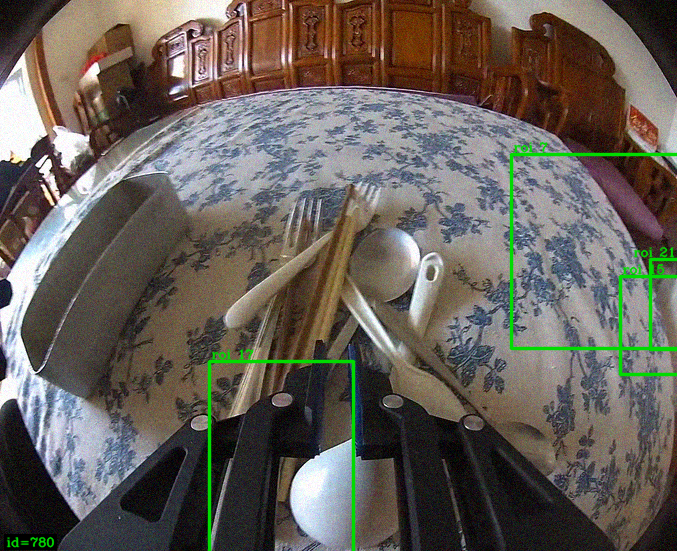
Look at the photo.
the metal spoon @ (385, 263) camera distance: 16.2 cm
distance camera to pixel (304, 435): 6.7 cm
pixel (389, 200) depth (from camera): 21.4 cm
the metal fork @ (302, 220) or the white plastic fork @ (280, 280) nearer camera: the white plastic fork
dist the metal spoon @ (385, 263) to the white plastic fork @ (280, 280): 6.6 cm
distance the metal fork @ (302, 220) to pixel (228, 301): 8.7 cm
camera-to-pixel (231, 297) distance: 16.6 cm
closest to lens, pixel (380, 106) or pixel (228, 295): pixel (228, 295)
